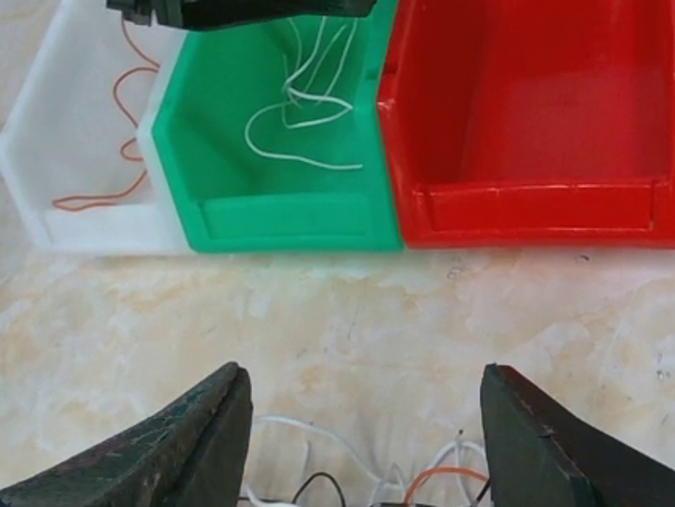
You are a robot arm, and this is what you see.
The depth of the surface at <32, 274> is 0.467 m.
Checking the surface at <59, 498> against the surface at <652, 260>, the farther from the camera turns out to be the surface at <652, 260>.
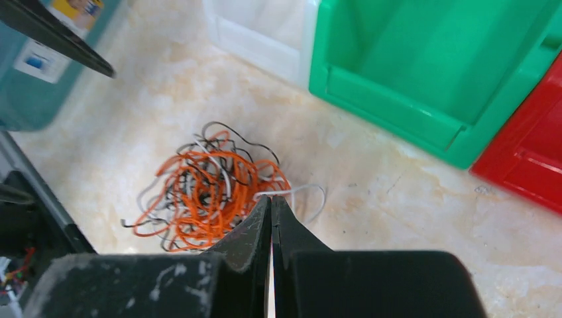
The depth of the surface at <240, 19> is 0.275 m.
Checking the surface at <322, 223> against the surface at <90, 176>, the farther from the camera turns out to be the surface at <90, 176>.
